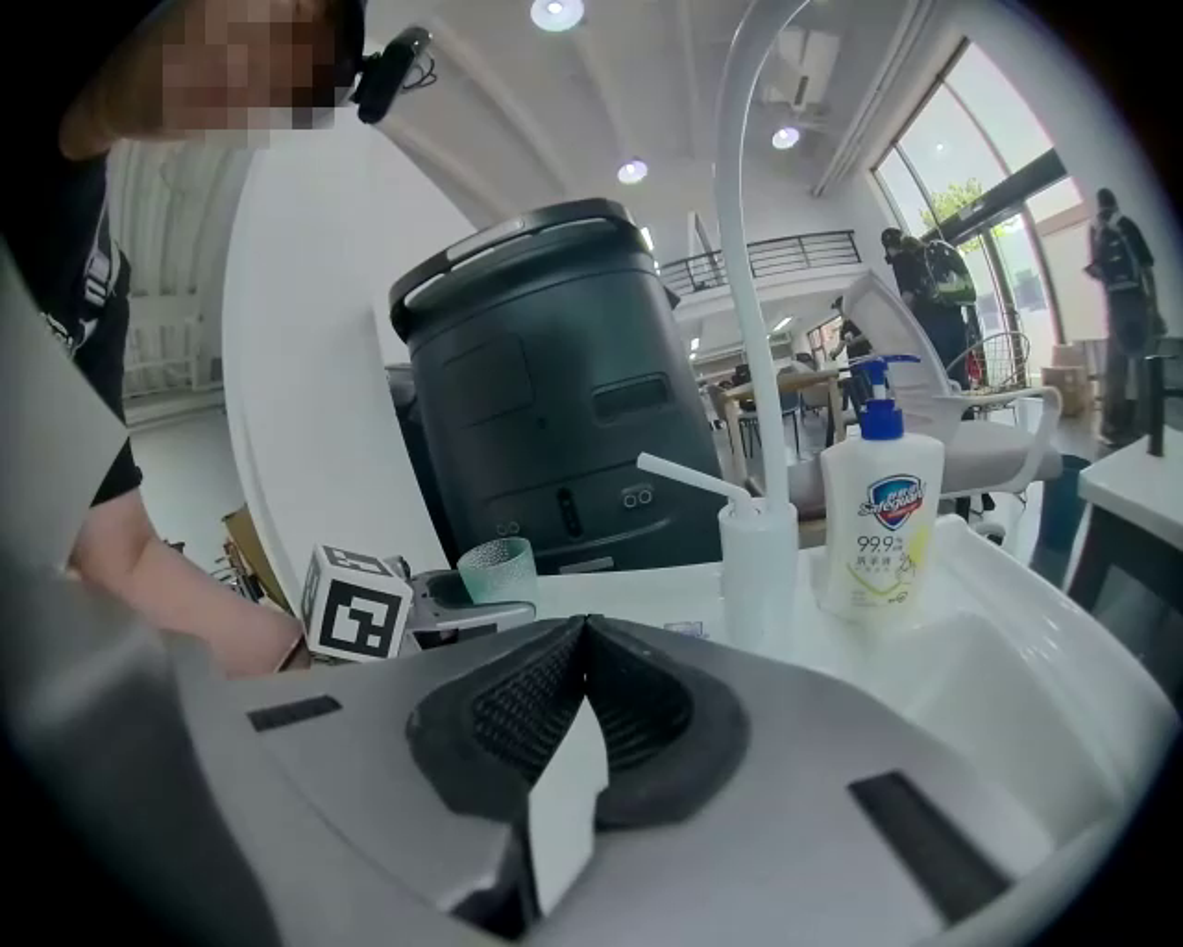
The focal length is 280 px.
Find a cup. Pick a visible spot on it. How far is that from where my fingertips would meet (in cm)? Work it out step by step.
Where the fingertips would meet: at (574, 608), depth ≈ 10.7 cm
Cup: at (496, 568), depth ≈ 24.8 cm
Ahead = object depth - fingertip depth = 24.8 - 10.7 = 14.1 cm
Right of the fingertips ≈ -8.2 cm
Down from the fingertips ≈ 3.3 cm
Straight-line distance = sqrt(ahead^2 + right^2 + down^2) = sqrt(14.1^2 + (-8.2)^2 + 3.3^2) = 16.6 cm
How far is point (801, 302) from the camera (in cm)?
402.2
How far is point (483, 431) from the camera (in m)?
0.45
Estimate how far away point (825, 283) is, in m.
3.61
